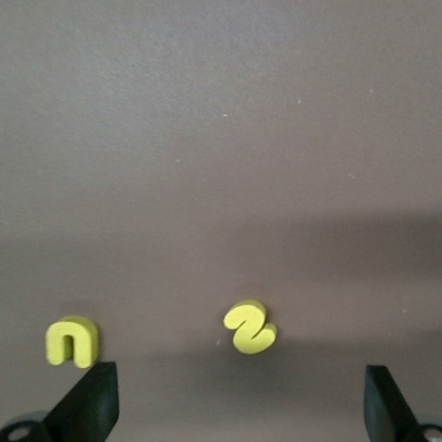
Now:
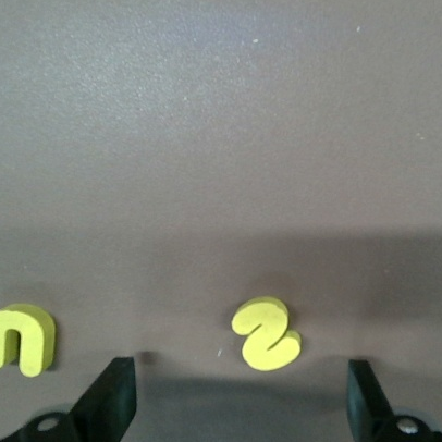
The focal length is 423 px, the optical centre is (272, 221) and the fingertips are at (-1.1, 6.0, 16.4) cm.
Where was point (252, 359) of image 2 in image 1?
[241, 346]
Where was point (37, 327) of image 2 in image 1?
[85, 332]
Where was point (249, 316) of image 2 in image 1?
[236, 315]
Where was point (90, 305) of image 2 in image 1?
[122, 313]
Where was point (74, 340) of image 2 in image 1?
[113, 339]
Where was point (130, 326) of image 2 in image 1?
[152, 325]
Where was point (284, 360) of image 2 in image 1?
[264, 346]
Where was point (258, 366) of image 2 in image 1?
[245, 351]
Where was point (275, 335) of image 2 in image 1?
[256, 328]
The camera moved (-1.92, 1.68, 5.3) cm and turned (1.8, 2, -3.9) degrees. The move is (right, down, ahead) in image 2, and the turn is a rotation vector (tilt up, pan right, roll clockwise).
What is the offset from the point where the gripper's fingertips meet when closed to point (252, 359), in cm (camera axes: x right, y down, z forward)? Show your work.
Match in image 1: (241, 346)
Lens distortion: small
Corrected for the turn = (241, 346) rotated by (-1.8, -2, 3.9) degrees = (217, 358)
Disparity in x = 217 - 252 = -35 px
Pixels from centre = 217 - 272 = -55 px
Depth = (focal length * move right - pixels from centre * move ahead) / disparity = (423 * (-1.92) - (-55) * 5.3) / (-35) = (-812.16 - (-291.5)) / (-35) = -520.66 / (-35) = 14.9 cm
Right of the camera = (x - centre x) * depth / focal length = (252 - 272) * 14.9 / 423 = -0.7 cm
Down from the camera = (y - centre y) * depth / focal length = (359 - 221) * 14.9 / 423 = 4.9 cm
From the fingertips = (right, down, depth) - fingertips = (-0.7, 4.9, 14.9) - (-1.1, 6.0, 16.4) = (0.4, -1.1, -1.5) cm
Between the fingers? maybe
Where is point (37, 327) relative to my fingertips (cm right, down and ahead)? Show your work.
Match in image 1: (85, 332)
Lens distortion: small
Corrected for the turn = (85, 332) rotated by (-1.8, -2, 3.9) degrees = (58, 334)
Disparity in x = 58 - 37 = 21 px
Pixels from centre = 58 - 272 = -214 px
Depth = (focal length * move right - pixels from centre * move ahead) / disparity = (423 * (-1.92) - (-214) * 5.3) / 21 = (-812.16 - (-1134.2)) / 21 = 322.04 / 21 = 15.3 cm
Right of the camera = (x - centre x) * depth / focal length = (37 - 272) * 15.3 / 423 = -8.5 cm
Down from the camera = (y - centre y) * depth / focal length = (327 - 221) * 15.3 / 423 = 3.8 cm
From the fingertips = (right, down, depth) - fingertips = (-8.5, 3.8, 15.3) - (-1.1, 6.0, 16.4) = (-7.4, -2.2, -1.1) cm
Between the fingers? no
